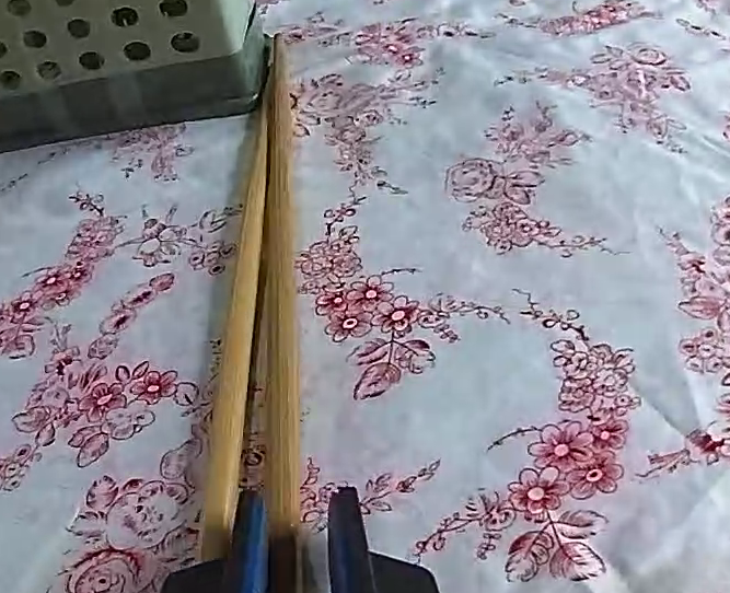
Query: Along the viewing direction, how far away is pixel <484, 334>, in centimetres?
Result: Depth: 16.0 centimetres.
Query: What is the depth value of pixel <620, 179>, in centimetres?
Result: Roughly 19.5 centimetres from the viewpoint.
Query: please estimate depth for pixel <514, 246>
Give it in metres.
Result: Close to 0.180 metres.
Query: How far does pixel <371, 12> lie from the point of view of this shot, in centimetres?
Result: Estimated at 28.1 centimetres.
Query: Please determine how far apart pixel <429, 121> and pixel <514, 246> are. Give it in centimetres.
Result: Close to 6.5 centimetres.
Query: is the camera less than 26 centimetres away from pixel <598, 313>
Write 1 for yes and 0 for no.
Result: 1
